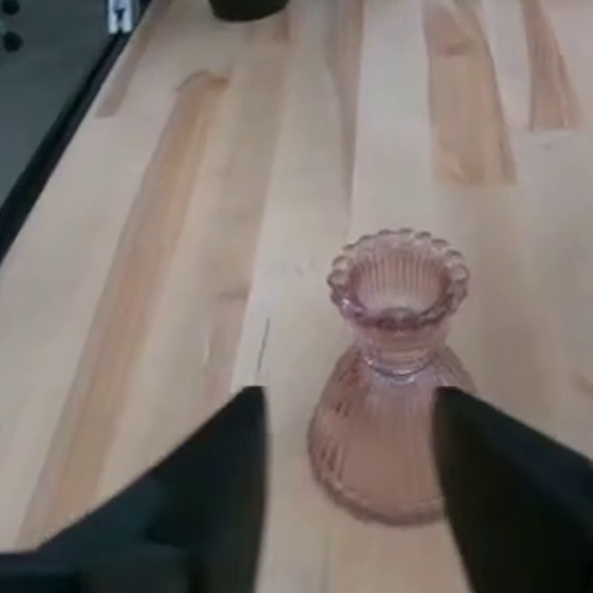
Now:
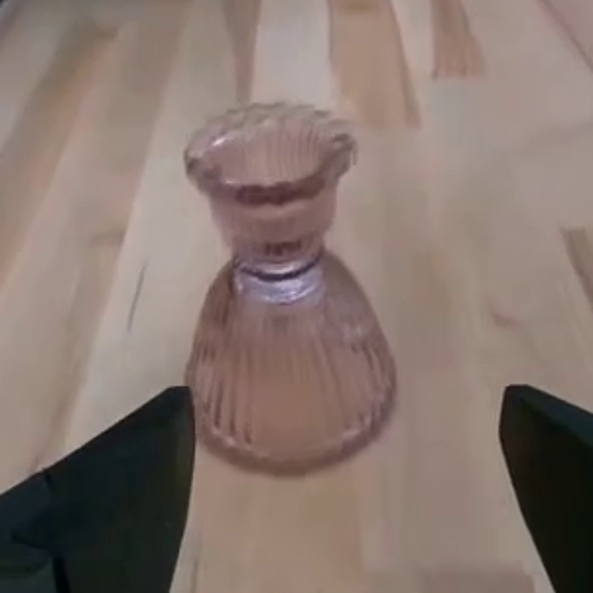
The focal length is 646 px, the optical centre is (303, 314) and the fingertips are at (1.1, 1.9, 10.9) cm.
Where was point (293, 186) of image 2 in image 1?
[420, 319]
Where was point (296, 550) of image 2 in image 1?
out of view
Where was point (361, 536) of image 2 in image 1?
[457, 587]
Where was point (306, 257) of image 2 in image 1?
[423, 359]
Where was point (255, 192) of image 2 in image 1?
[389, 323]
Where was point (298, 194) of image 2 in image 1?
[425, 323]
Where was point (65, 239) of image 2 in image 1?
[198, 294]
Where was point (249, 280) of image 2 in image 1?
[374, 367]
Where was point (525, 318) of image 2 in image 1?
out of view
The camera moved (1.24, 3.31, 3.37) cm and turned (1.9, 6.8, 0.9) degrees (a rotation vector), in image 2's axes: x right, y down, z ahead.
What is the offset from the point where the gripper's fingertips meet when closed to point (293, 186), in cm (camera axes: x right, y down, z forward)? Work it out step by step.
Match in image 1: (420, 319)
Lens distortion: small
Without the rotation = (420, 319) rotated by (-1.9, -6.8, -0.9) degrees = (342, 339)
Shift in y = 339 - 186 = 153 px
Pixels from centre = 339 - 314 = 25 px
Depth = (focal length · move down - pixels from centre · move ahead) / shift = (646 · 3.31 - 25 · 3.37) / 153 = (2138.26 - 84.25) / 153 = 2054.01 / 153 = 13.4 cm
Right of the camera = (x - centre x) · depth / focal length = (293 - 303) · 13.4 / 646 = -0.2 cm
Down from the camera = (y - centre y) · depth / focal length = (186 - 314) · 13.4 / 646 = -2.7 cm
Offset = (right, down, depth) - fingertips = (-0.2, -2.7, 13.4) - (1.1, 1.9, 10.9) = (-1.3, -4.6, 2.5) cm
Between the fingers? no
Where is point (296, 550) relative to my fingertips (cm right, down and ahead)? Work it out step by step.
Match in image 1: out of view, so can't triangulate
Estimated depth ≈ 17.2 cm
Right of the camera = (x - centre x) · depth / focal length = (296 - 303) · 17.2 / 646 = -0.2 cm
Down from the camera = (y - centre y) · depth / focal length = (550 - 314) · 17.2 / 646 = 6.3 cm
Offset = (right, down, depth) - fingertips = (-0.2, 6.3, 17.2) - (1.1, 1.9, 10.9) = (-1.3, 4.4, 6.3) cm
Between the fingers? no
